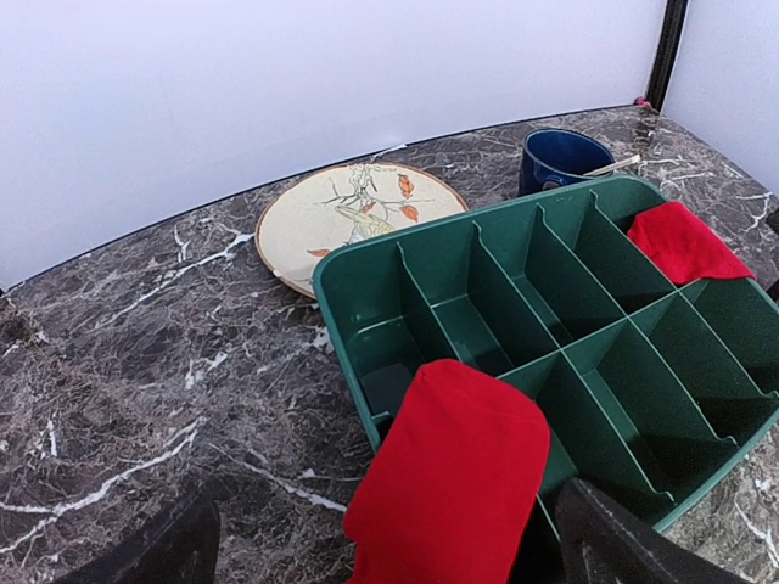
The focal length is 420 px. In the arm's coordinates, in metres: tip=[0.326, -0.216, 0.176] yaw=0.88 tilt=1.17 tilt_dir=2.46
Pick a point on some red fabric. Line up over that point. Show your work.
Red fabric: pixel (442, 504)
Spot straight below the gripper: (396, 554)
Offset right in the image ~ 0.021 m
Offset up in the image ~ 0.021 m
Image right, in the arm's axes = (cos(yaw), sin(yaw)) = (cos(0.88), sin(0.88)) = (0.637, 0.771)
Image up, in the arm's axes = (-sin(yaw), cos(yaw)) = (-0.771, 0.637)
Move = offset right * image right + offset up * image up = 0.021 * (0.637, 0.771) + 0.021 * (-0.771, 0.637) = (-0.003, 0.030) m
Target = tip + move = (0.326, -0.216) + (-0.003, 0.030) = (0.323, -0.186) m
Distance to move = sqrt((-0.003)**2 + 0.030**2) = 0.030 m
Lined up to begin with (within 0.02 m)? 0.030 >= 0.02, so no
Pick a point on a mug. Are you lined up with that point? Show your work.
Mug: pixel (555, 155)
Spot straight below the gripper: (396, 554)
Offset right in the image ~ 0.175 m
Offset up in the image ~ 0.337 m
Image right, in the arm's axes = (cos(yaw), sin(yaw)) = (cos(0.88), sin(0.88)) = (0.637, 0.771)
Image up, in the arm's axes = (-sin(yaw), cos(yaw)) = (-0.771, 0.637)
Move = offset right * image right + offset up * image up = 0.175 * (0.637, 0.771) + 0.337 * (-0.771, 0.637) = (-0.148, 0.350) m
Target = tip + move = (0.326, -0.216) + (-0.148, 0.350) = (0.178, 0.134) m
Distance to move = sqrt((-0.148)**2 + 0.350**2) = 0.380 m
Lined up (within 0.02 m)? 0.380 >= 0.02, so no
